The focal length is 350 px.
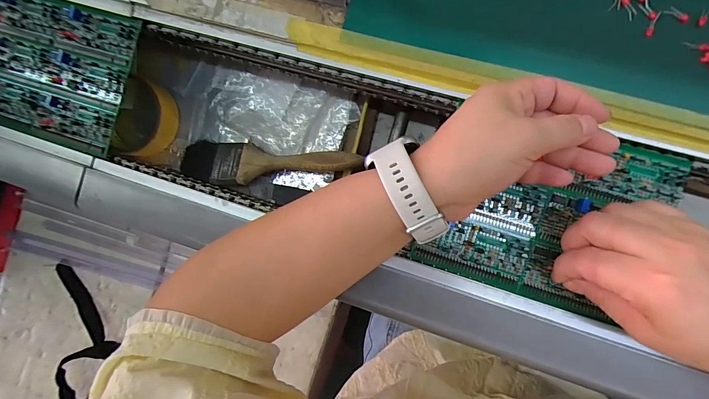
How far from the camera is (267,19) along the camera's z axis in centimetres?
28.2

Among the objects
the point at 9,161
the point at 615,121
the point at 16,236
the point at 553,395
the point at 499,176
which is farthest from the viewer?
the point at 16,236

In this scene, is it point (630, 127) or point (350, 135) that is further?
point (350, 135)

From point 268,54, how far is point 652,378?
376 mm

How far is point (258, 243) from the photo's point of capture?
221 millimetres

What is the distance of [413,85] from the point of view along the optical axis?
27.3 centimetres

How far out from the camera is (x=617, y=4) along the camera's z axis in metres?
0.248

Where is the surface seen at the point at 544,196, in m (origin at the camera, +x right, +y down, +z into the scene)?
(0.142, -0.002, 0.259)

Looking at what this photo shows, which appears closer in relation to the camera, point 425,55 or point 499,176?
point 499,176

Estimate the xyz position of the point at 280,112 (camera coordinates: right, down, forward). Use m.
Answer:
(-0.079, -0.093, 0.367)

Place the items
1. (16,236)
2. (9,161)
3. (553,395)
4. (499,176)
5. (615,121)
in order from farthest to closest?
1. (16,236)
2. (553,395)
3. (9,161)
4. (615,121)
5. (499,176)

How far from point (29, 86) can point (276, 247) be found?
31.3 centimetres

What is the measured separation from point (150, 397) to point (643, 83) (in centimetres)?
37.2

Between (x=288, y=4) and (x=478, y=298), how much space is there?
274mm

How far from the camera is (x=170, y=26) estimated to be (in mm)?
305

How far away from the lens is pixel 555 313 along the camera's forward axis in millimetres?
252

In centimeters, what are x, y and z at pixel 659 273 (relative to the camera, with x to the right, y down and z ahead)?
(16.1, 3.9, 18.2)

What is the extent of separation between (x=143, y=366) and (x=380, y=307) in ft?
0.510

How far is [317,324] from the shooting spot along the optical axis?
1.662 ft

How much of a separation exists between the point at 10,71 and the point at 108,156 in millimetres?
133

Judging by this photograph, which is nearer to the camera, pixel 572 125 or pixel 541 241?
pixel 572 125

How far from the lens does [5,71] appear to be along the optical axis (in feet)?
1.093

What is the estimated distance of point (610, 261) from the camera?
0.660 feet
